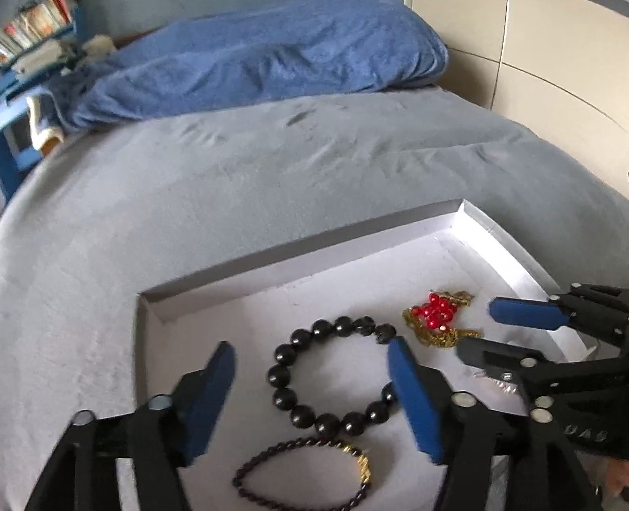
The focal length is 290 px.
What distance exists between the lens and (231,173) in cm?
36.5

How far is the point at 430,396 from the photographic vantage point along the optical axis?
0.07 m

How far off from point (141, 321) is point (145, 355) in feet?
0.08

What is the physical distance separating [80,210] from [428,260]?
1.536ft

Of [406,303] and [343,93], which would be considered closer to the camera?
[406,303]

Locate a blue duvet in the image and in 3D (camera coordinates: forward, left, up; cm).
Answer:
(257, 63), at (69.3, 16.3, 56.5)

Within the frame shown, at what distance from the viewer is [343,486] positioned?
0.12 meters

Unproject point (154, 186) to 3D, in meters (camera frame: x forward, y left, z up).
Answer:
(0.353, 0.225, 0.100)

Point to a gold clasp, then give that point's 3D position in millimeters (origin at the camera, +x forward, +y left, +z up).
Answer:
(364, 469), at (119, -27, -112)

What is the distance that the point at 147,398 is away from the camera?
12.7cm

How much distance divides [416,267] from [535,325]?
111mm

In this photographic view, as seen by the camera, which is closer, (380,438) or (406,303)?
(380,438)

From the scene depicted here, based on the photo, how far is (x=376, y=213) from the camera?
0.30 metres

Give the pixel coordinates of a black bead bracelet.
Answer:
(329, 375)

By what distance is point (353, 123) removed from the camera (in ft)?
1.68

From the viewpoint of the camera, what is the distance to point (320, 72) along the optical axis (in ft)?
2.44

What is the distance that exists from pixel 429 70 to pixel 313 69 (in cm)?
37.9

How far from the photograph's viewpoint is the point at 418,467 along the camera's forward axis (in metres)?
0.12

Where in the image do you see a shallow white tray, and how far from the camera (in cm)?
[304,263], 21.6 cm

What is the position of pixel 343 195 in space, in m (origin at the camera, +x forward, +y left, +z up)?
(0.321, -0.033, 0.069)

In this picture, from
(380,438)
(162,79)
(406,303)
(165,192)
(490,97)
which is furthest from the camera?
(490,97)
